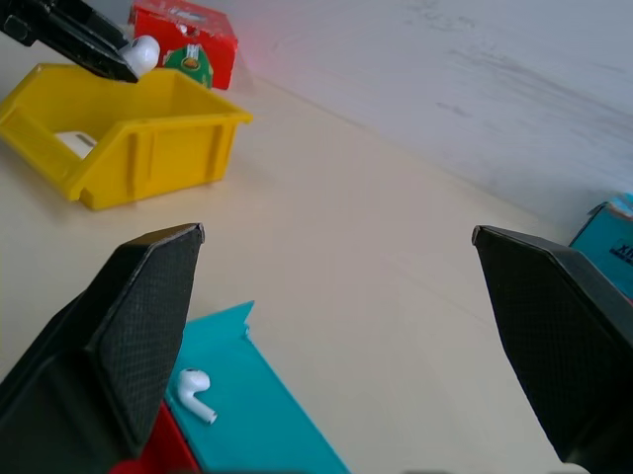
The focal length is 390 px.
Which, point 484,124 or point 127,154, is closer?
point 127,154

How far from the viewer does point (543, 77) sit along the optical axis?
611 millimetres

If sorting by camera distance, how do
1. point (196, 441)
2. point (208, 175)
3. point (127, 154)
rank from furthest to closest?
point (208, 175) → point (127, 154) → point (196, 441)

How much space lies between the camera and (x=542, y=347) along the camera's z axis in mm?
71

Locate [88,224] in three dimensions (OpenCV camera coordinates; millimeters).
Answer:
(-173, -10, 297)

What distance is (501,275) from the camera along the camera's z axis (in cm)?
8.7

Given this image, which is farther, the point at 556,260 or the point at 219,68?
the point at 219,68

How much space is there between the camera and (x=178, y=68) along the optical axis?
1.733 feet

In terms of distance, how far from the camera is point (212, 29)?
2.062ft

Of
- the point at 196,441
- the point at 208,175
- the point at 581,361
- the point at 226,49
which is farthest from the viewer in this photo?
the point at 226,49

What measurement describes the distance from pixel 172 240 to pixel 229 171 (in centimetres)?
37.8

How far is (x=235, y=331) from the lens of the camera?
241 mm

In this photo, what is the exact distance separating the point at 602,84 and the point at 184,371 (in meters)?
0.710

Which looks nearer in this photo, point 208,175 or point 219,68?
point 208,175

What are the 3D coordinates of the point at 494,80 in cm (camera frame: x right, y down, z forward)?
(31.0, -26.6, 64.3)

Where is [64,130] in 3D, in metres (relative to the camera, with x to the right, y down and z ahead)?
(-0.227, -0.099, 0.350)

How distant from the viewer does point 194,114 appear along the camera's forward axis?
1.364 feet

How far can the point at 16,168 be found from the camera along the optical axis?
319mm

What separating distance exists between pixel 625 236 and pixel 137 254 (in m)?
0.643

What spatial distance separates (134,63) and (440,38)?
1.773 ft

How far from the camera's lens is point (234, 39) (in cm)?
62.5

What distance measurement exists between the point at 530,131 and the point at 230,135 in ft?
1.743

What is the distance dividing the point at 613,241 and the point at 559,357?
59.4 centimetres
